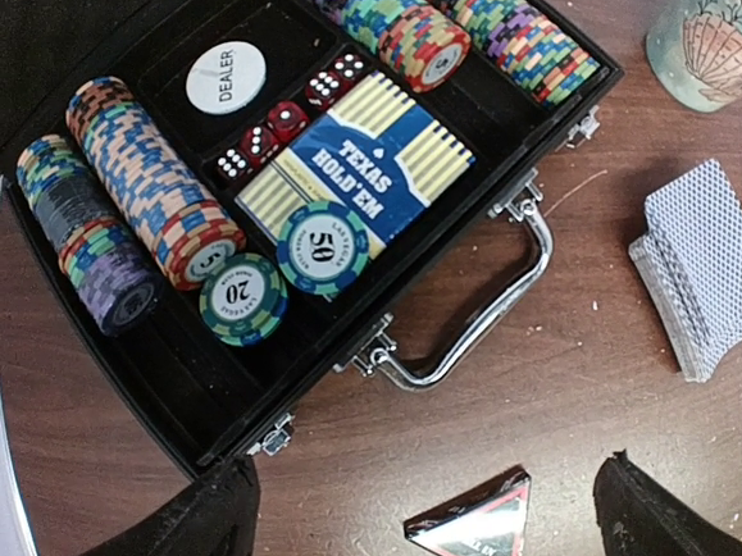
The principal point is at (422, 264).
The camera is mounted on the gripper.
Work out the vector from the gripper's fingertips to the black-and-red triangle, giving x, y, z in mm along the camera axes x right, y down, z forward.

(26, 78, 91)

